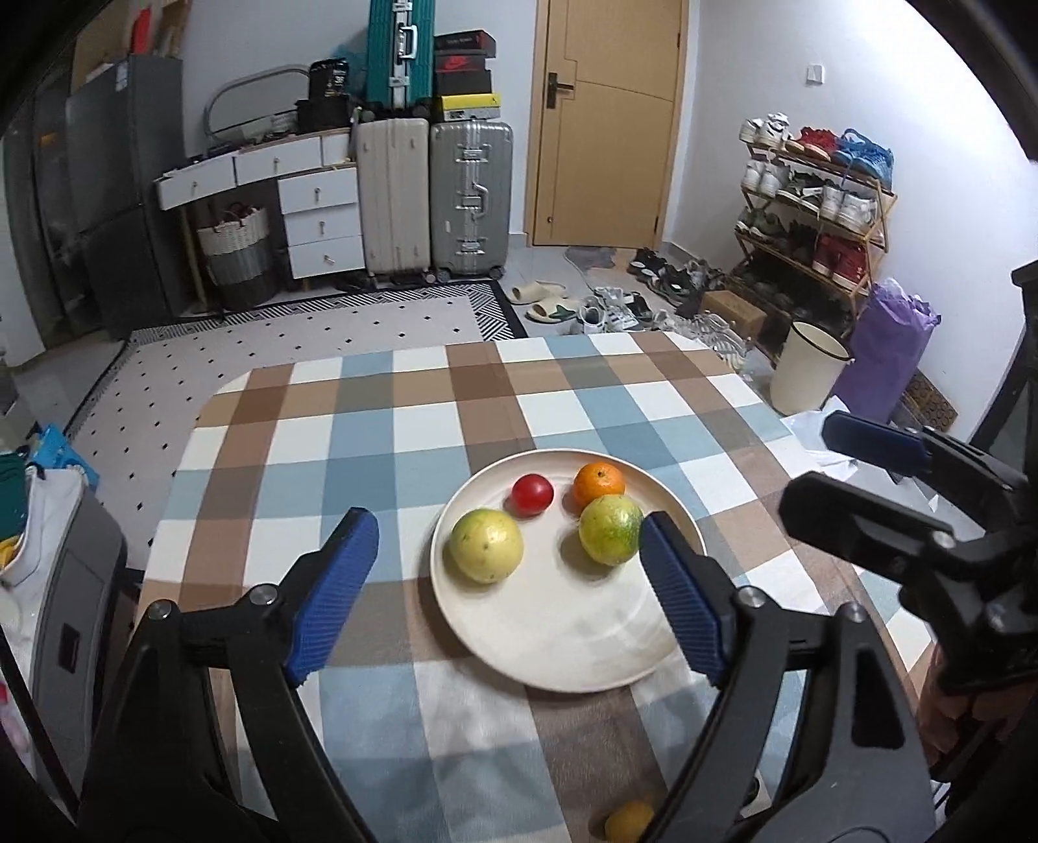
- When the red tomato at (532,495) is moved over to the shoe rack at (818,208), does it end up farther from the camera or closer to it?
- Farther
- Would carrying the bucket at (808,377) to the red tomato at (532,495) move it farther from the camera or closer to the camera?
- Closer
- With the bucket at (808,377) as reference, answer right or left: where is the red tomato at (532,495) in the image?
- Left
